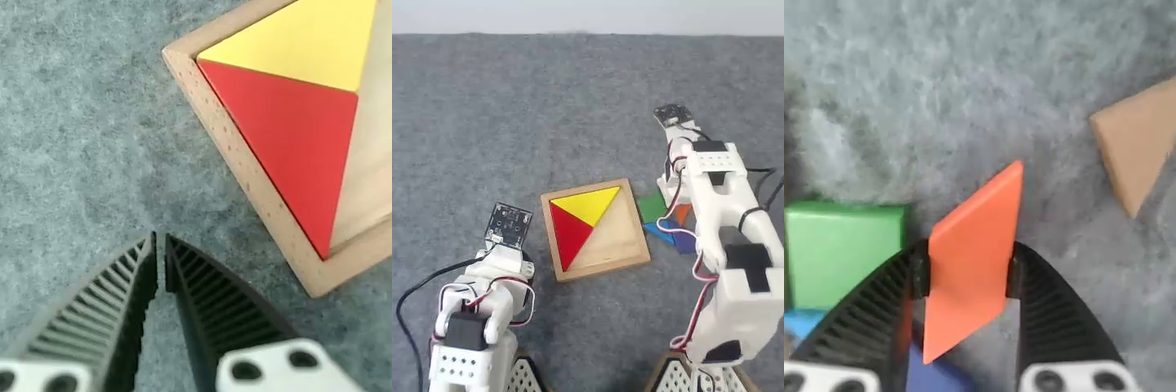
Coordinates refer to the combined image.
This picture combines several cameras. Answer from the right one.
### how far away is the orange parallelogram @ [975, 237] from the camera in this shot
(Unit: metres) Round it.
0.11 metres

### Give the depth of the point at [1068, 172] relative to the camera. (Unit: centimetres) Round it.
12 centimetres

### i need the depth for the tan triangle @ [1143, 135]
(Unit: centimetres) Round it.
11 centimetres

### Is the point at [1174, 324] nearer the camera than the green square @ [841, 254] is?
No

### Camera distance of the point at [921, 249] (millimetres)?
112 millimetres

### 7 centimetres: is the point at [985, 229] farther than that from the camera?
Yes

